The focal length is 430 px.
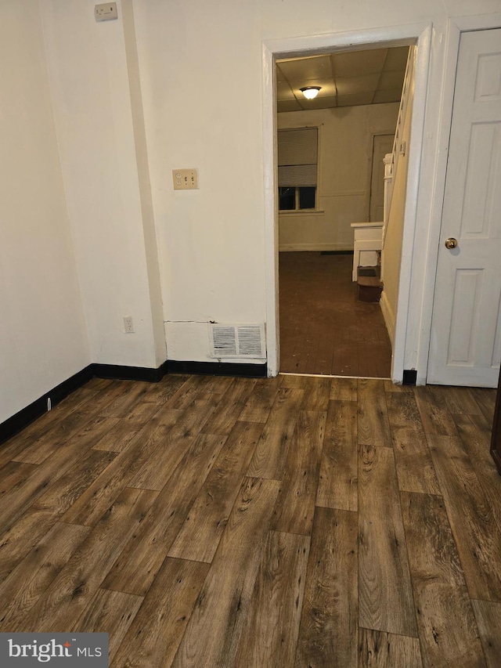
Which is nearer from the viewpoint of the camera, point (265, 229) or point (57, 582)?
point (57, 582)

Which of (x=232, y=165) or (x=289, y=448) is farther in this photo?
(x=232, y=165)

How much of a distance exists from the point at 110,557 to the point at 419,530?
1145mm

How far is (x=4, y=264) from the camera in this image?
235 cm

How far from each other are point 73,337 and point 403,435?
7.23 ft

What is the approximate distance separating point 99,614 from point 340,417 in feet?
5.14

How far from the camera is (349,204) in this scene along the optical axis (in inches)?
343

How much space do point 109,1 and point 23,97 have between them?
0.75m

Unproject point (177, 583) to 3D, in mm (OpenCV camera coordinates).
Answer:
(-243, 831, 1423)

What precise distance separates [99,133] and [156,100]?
422mm

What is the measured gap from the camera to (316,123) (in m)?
8.46

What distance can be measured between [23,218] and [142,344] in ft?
3.53

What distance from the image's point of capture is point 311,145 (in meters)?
8.66

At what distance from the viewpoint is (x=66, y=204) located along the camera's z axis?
2.86 meters

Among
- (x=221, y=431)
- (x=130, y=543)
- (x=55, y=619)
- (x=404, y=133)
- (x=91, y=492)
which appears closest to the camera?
(x=55, y=619)

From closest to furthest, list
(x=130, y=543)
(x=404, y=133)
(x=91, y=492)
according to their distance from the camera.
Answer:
(x=130, y=543), (x=91, y=492), (x=404, y=133)

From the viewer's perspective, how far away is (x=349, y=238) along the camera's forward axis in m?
8.92

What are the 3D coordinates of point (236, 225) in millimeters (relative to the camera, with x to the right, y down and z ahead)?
(-96, -716, 2834)

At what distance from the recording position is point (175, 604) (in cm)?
135

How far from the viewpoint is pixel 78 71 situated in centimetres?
263

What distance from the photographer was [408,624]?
1.26 metres

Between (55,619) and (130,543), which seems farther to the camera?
(130,543)

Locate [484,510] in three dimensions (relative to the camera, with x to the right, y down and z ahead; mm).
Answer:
(928, 700, 1699)
